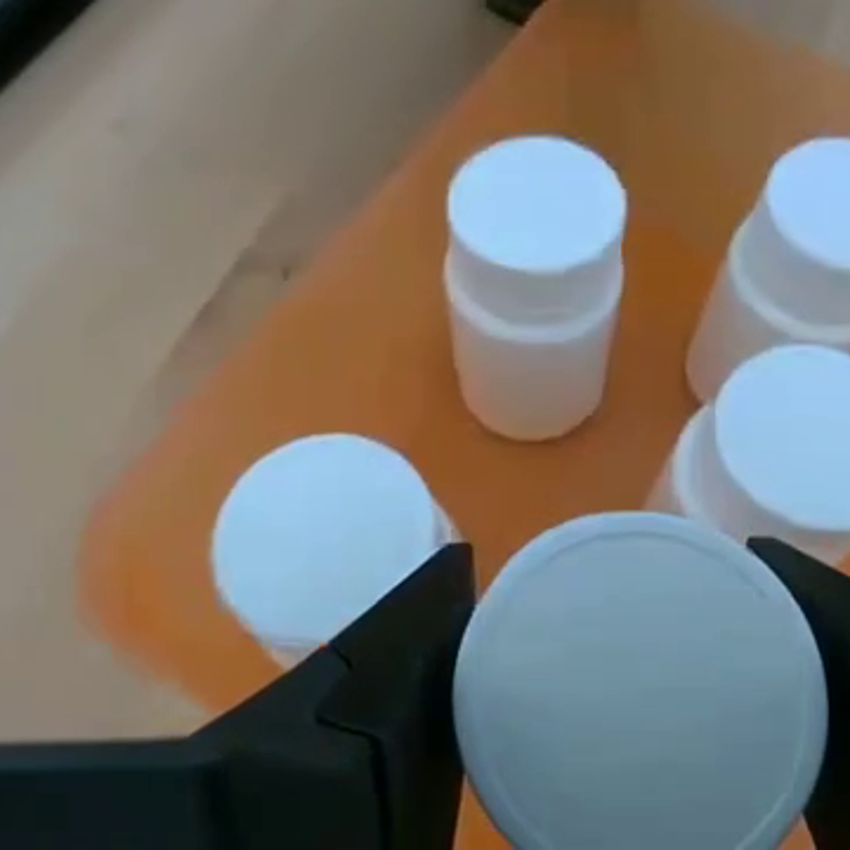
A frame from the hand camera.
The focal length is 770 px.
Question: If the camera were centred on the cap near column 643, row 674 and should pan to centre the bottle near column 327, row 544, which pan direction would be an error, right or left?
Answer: right

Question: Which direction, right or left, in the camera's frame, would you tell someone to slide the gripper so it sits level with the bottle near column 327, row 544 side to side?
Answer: left

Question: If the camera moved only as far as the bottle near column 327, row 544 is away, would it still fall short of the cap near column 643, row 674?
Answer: no

